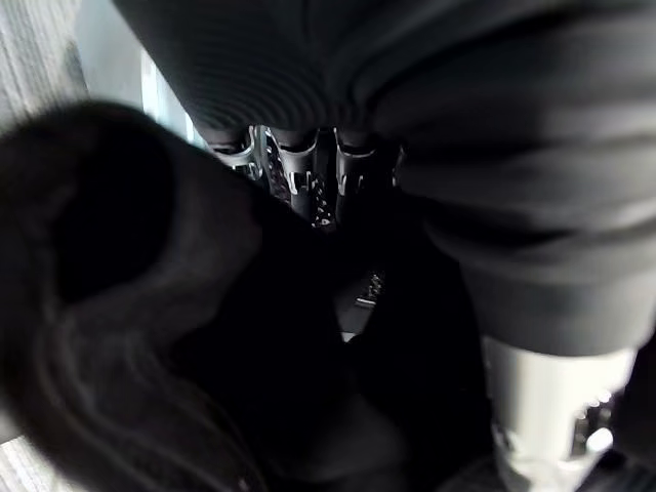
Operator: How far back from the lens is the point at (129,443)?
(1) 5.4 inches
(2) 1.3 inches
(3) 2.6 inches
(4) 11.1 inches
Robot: 3
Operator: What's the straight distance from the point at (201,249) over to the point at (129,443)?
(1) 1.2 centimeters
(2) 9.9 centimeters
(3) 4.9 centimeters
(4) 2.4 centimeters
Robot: 3
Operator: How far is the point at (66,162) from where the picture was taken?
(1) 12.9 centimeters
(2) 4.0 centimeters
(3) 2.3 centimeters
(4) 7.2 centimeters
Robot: 4
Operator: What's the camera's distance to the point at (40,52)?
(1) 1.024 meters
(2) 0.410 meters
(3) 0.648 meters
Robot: 2
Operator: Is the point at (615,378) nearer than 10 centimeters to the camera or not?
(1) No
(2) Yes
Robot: 2
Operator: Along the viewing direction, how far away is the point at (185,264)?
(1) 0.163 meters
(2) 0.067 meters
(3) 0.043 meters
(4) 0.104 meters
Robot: 4
